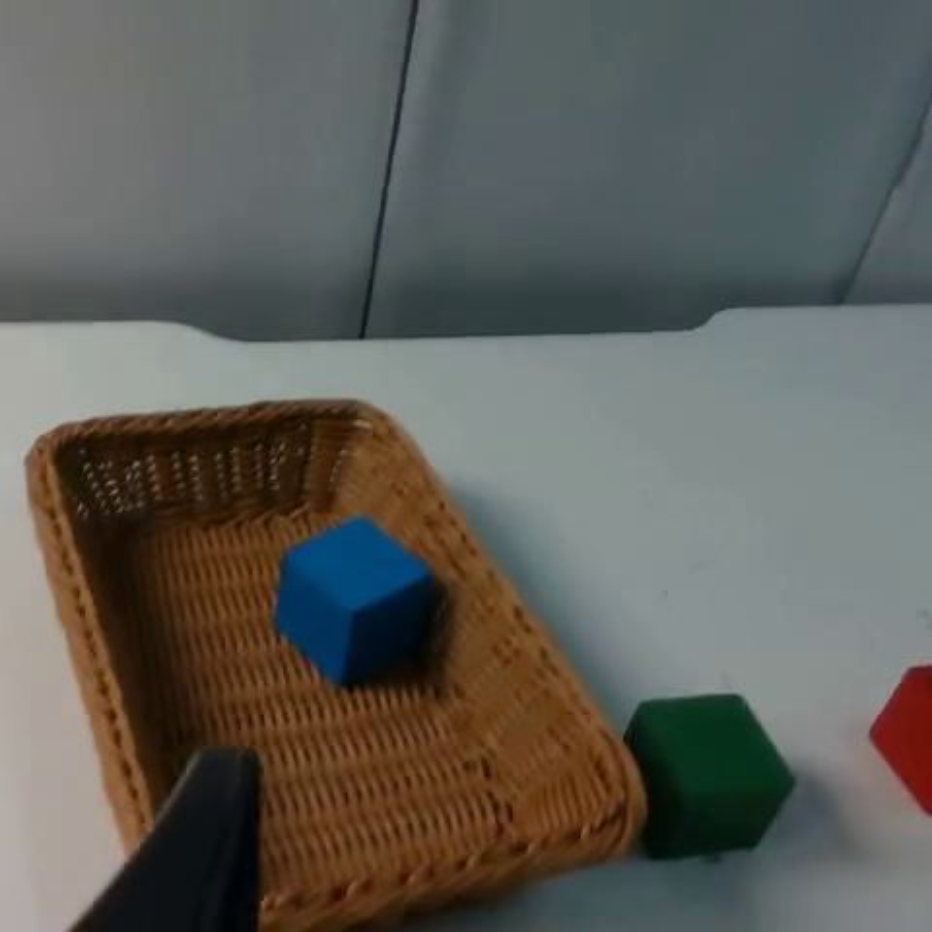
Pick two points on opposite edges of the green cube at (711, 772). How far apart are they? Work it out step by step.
Real size: about 6.5 cm
Edge pixels: (700, 697), (723, 850)
Size in pixels = sqrt((723 - 700)^2 + (850 - 697)^2) = 155 px
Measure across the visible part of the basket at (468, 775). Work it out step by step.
Real size: about 19.5 cm
Edge pixels: (88, 710), (515, 594)
Size in pixels = sqrt((515 - 88)^2 + (710 - 594)^2) = 442 px
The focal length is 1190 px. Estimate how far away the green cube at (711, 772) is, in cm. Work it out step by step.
Distance from the camera = focal length * real size / size in pixels = 1190 * 6.5 / 155 = 49.9 cm
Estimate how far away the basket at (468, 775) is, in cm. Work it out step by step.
Distance from the camera = focal length * real size / size in pixels = 1190 * 19.5 / 442 = 52.5 cm
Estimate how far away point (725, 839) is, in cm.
51.1
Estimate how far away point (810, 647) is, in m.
0.631
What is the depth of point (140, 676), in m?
0.551
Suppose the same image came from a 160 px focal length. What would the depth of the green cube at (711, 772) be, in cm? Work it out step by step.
Distance from the camera = focal length * real size / size in pixels = 160 * 6.5 / 155 = 6.7 cm
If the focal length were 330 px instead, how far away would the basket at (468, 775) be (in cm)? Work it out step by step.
Distance from the camera = focal length * real size / size in pixels = 330 * 19.5 / 442 = 14.6 cm
